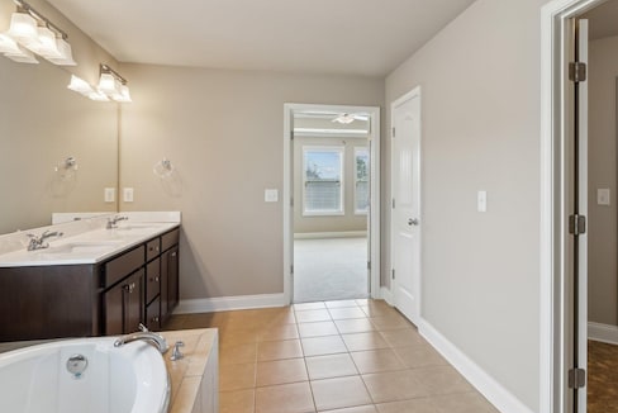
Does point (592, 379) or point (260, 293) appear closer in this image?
point (592, 379)

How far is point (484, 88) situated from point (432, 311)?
175 centimetres

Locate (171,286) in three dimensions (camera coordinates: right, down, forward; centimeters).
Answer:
(-120, 71, 341)

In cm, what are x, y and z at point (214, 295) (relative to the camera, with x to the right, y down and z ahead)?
(-92, 89, 382)

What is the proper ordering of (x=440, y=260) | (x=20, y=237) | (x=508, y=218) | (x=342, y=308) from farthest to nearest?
(x=342, y=308) > (x=440, y=260) > (x=20, y=237) > (x=508, y=218)

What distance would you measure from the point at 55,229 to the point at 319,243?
5.46 m

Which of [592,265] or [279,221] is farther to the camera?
[279,221]

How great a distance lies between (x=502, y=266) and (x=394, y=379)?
102 cm

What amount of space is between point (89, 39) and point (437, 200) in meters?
3.06

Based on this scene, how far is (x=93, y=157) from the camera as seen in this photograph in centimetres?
316

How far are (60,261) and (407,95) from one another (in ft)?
9.25

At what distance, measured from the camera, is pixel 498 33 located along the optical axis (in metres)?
1.94

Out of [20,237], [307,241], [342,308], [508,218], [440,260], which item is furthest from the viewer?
[307,241]

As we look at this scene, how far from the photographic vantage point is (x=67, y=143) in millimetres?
2791

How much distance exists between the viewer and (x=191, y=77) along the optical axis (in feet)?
12.1

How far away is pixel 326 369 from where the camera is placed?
2.55 meters

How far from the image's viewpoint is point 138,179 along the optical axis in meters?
3.68

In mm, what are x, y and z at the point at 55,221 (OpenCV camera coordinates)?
(-1704, 89, 2661)

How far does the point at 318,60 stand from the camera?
3.37 m

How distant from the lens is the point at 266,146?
380 cm

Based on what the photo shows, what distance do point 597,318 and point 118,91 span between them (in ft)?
14.6

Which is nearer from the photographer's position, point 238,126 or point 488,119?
point 488,119

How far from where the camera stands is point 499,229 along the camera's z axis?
199cm
